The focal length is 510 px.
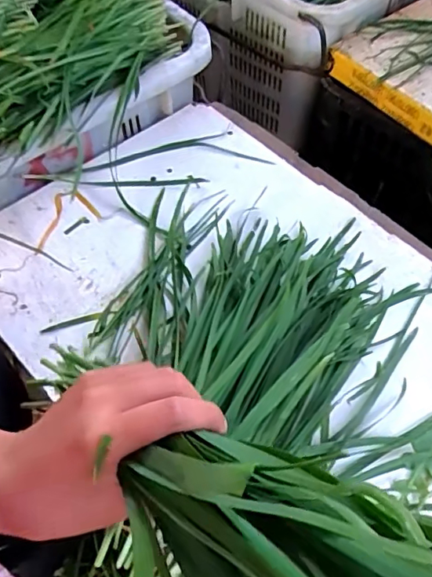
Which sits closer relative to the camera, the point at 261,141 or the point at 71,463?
the point at 71,463

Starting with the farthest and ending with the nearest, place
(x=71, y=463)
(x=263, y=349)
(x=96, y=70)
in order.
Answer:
1. (x=96, y=70)
2. (x=263, y=349)
3. (x=71, y=463)

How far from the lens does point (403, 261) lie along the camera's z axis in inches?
21.62

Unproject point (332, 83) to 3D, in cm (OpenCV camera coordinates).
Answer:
(17.8, -31.5, 75.2)

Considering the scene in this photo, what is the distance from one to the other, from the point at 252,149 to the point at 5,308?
33.7cm

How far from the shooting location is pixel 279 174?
1.997 feet

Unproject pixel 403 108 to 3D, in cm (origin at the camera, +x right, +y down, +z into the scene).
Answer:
(26.6, -25.5, 68.9)

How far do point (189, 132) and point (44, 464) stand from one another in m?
0.485

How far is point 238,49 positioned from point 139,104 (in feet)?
1.024

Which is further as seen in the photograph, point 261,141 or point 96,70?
point 261,141

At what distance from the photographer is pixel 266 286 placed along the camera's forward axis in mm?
498

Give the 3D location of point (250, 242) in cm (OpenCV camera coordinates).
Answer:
(3.8, -5.1, 55.7)

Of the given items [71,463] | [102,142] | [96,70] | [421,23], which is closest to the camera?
[71,463]

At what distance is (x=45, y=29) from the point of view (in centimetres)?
57.4

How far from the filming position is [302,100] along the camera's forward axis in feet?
2.747

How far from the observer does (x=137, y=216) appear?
0.580 metres

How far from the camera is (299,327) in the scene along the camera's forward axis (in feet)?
1.599

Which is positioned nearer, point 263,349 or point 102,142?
point 263,349

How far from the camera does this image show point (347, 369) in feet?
1.576

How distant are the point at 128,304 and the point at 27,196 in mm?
186

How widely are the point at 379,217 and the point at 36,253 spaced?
0.383 meters

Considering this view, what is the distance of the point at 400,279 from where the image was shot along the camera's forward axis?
0.535m

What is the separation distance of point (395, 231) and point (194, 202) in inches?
9.26
